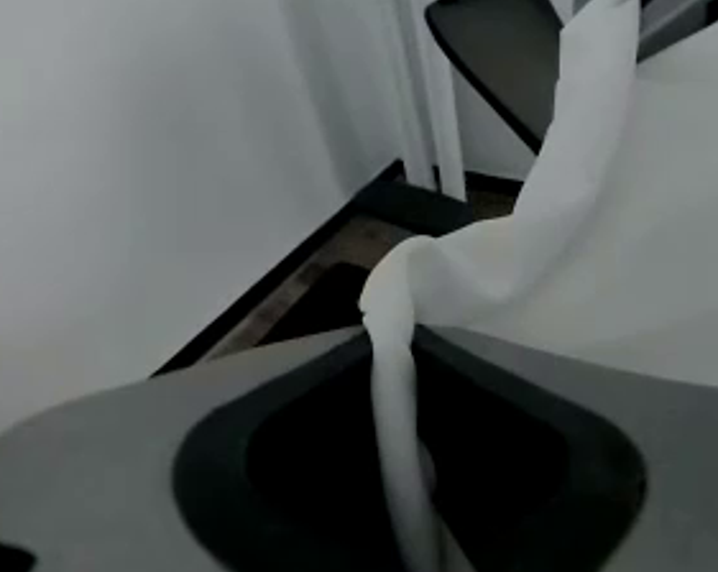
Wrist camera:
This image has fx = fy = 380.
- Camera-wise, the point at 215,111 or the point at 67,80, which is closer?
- When the point at 215,111 and the point at 67,80 are compared by distance to the camera, the closer is the point at 67,80.
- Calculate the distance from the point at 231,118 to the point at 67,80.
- A straight line from the point at 231,118 to the point at 67,80 would be 515 millimeters long.
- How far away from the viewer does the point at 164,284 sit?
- The point at 164,284 sits 1229 millimeters from the camera.
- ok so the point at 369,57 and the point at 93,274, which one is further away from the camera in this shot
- Between the point at 369,57 and the point at 93,274, the greater distance from the camera belongs to the point at 369,57.
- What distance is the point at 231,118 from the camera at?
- The point at 231,118 sits 1156 millimeters from the camera.
